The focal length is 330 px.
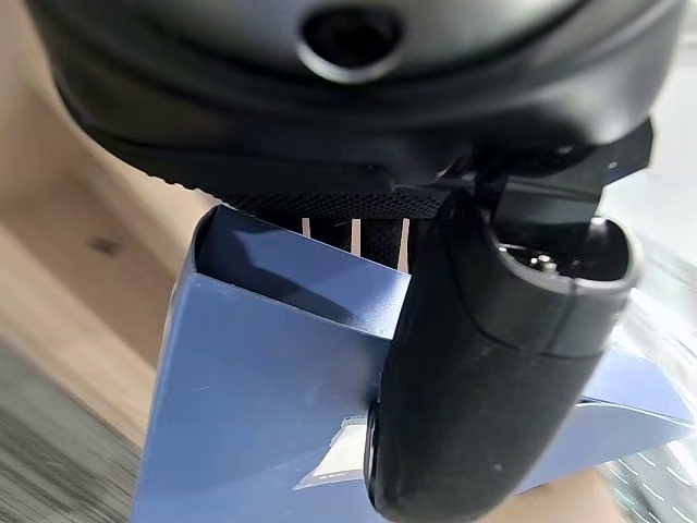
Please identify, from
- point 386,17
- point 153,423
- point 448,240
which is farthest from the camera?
point 153,423

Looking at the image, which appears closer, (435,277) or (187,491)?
(435,277)

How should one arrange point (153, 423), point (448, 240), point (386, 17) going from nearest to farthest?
1. point (386, 17)
2. point (448, 240)
3. point (153, 423)

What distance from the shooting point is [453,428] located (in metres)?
0.068

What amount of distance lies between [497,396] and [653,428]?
13.2cm

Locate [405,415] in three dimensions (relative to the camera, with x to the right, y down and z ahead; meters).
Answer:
(0.009, 0.031, 0.073)

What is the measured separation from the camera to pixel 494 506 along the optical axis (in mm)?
79

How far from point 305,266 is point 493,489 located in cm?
6.8

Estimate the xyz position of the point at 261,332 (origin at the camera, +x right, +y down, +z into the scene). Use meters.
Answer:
(-0.024, 0.014, 0.078)

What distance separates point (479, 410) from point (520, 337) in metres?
0.019

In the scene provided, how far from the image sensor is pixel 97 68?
0.049m

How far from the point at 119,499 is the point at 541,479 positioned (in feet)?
1.806

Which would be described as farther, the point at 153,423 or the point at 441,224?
the point at 153,423

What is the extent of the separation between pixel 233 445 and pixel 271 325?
5.0cm

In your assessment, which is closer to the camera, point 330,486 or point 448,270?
point 448,270

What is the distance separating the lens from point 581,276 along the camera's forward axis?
57 mm

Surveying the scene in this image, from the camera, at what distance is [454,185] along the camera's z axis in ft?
0.218

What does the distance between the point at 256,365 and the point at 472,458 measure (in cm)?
5.4

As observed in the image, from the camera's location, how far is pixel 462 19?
0.135ft

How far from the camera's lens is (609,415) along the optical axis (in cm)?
12.5

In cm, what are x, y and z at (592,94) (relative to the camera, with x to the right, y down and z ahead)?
(3.5, -2.8, 5.1)

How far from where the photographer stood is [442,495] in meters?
0.075

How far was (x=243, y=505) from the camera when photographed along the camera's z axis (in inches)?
4.84
